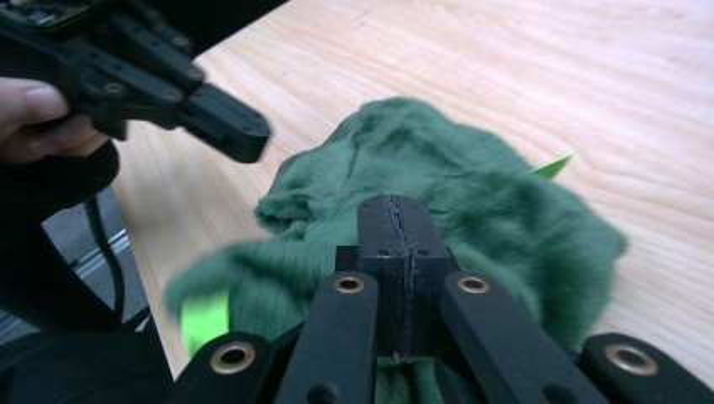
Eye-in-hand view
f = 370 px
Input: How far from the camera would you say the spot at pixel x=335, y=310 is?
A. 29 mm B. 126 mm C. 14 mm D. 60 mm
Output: D
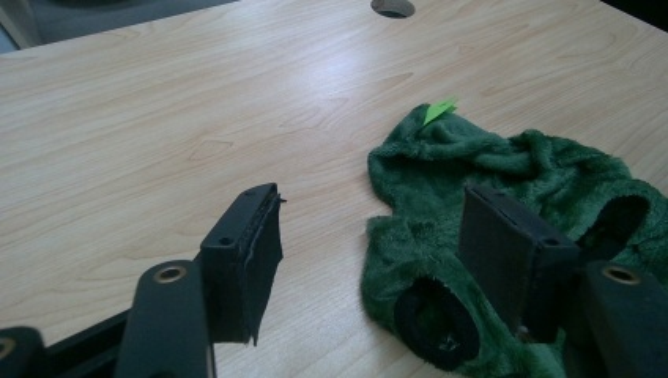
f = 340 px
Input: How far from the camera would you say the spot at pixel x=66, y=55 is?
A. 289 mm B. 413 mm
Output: A
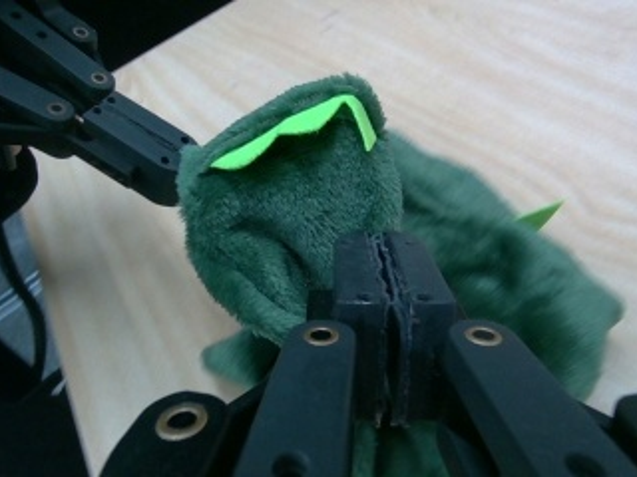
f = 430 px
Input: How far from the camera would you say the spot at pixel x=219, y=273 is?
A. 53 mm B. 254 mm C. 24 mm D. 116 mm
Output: D
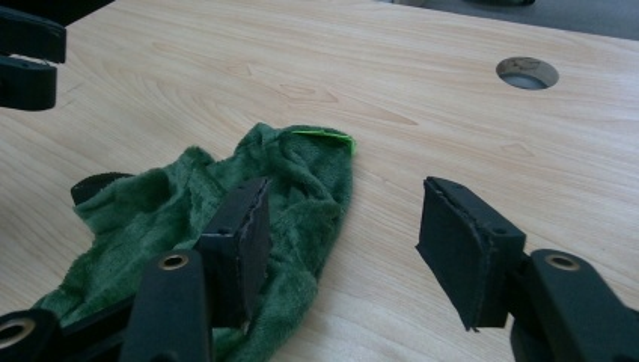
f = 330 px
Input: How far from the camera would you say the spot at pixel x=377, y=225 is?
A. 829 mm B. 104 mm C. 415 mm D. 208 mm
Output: D
